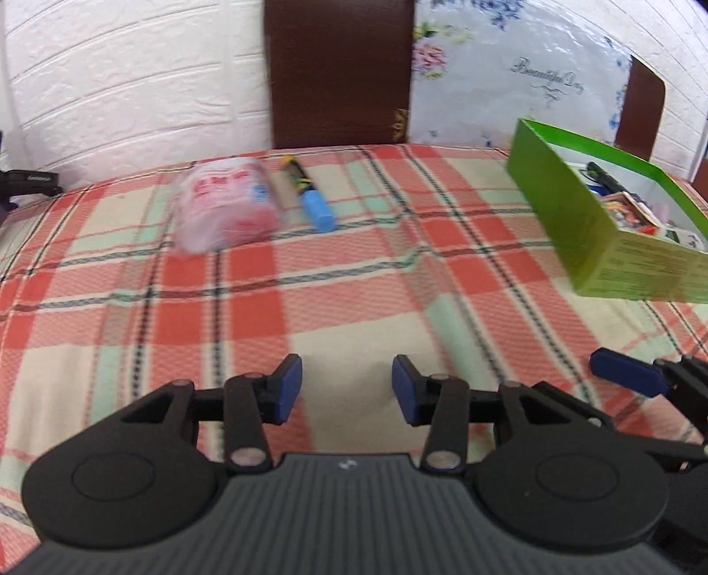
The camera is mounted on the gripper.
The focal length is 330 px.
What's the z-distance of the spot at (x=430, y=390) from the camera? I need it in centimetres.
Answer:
10.3 cm
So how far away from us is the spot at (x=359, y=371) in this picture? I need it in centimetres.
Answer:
16.5 cm
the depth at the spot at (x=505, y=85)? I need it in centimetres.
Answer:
36.0 cm
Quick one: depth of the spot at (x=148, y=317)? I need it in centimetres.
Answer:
18.1 cm
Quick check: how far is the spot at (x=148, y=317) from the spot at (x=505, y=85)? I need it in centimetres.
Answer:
49.0 cm
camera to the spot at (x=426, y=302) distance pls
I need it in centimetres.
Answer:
19.7 cm
